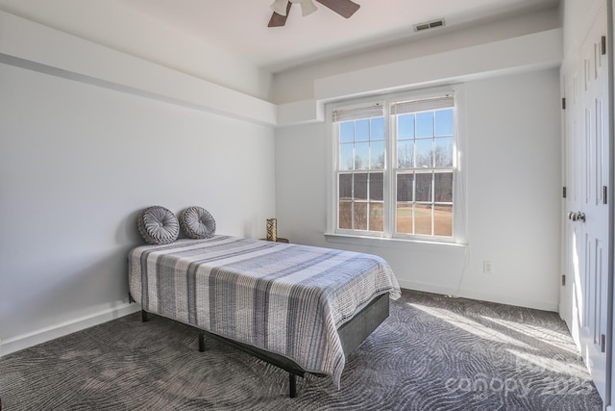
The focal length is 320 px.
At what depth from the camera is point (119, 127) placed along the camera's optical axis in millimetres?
2953

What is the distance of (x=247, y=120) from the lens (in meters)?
4.21

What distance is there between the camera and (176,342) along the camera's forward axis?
8.18 ft

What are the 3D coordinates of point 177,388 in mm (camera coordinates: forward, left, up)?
(1915, 772, -1082)

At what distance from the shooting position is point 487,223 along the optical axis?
329 centimetres

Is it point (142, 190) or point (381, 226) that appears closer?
point (142, 190)

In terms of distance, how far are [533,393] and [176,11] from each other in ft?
13.0

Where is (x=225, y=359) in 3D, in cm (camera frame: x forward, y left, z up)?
(223, 57, -106)

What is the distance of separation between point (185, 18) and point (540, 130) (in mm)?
3530

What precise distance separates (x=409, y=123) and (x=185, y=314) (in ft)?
9.94

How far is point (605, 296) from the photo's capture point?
1645 millimetres

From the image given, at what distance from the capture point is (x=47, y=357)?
2268mm

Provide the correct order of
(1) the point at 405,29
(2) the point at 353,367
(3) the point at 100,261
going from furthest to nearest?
(1) the point at 405,29 → (3) the point at 100,261 → (2) the point at 353,367

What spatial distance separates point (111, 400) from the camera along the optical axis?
5.90 feet

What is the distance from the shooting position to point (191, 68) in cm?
354

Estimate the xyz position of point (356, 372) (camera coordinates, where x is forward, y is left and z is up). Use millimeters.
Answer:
(2057, -309, -1065)

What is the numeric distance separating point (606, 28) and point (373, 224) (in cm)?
276

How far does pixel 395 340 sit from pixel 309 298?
3.55 ft

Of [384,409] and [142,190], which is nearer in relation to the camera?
[384,409]

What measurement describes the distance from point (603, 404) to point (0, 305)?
3.77 m

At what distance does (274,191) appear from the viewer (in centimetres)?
474

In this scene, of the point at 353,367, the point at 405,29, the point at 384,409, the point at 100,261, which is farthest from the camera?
the point at 405,29

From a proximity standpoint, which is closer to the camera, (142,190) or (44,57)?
(44,57)
